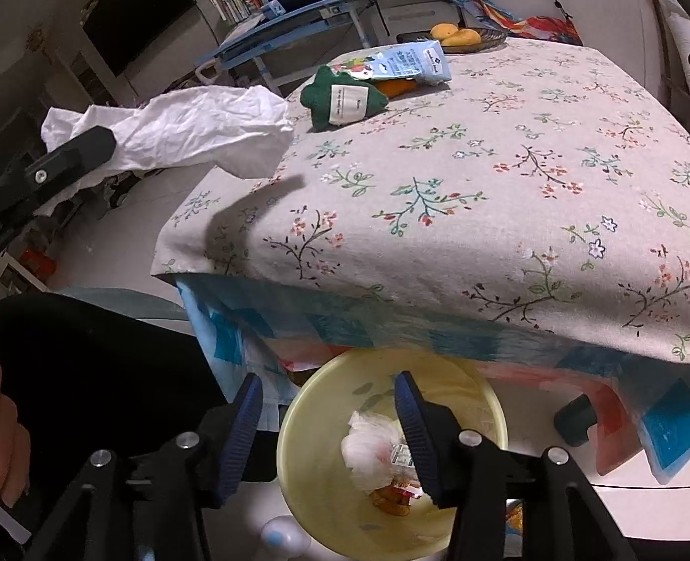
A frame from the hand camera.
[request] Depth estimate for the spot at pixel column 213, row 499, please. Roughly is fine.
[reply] 6 cm
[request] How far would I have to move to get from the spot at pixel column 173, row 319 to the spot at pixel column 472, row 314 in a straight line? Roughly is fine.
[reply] 55 cm
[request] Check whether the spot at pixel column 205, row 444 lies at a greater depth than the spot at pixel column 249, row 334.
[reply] no
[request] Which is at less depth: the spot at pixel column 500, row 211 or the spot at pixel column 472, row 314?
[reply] the spot at pixel column 500, row 211
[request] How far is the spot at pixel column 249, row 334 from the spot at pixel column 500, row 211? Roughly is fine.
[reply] 33 cm
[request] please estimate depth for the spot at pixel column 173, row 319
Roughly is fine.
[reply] 53 cm
